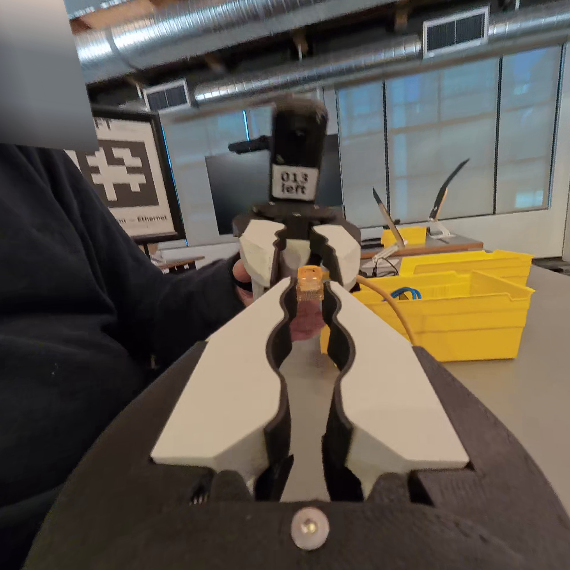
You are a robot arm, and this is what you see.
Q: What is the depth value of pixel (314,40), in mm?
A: ~4392 millimeters
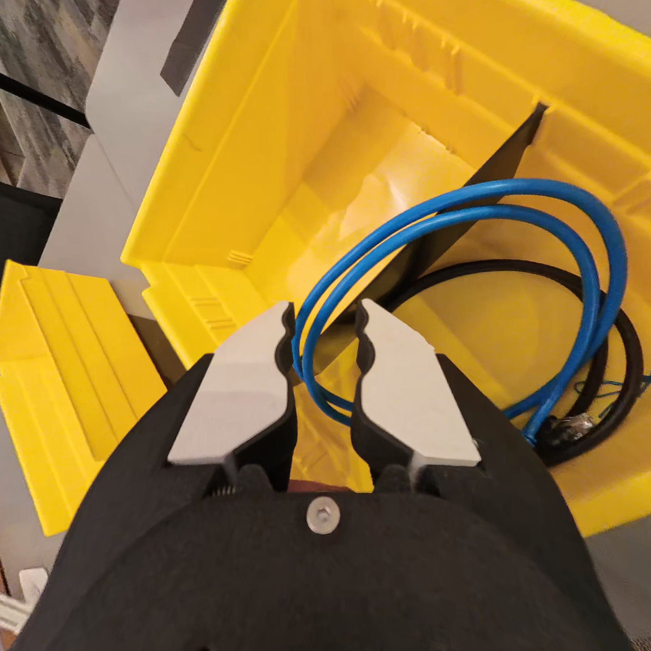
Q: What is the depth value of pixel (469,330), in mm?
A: ~185 millimeters
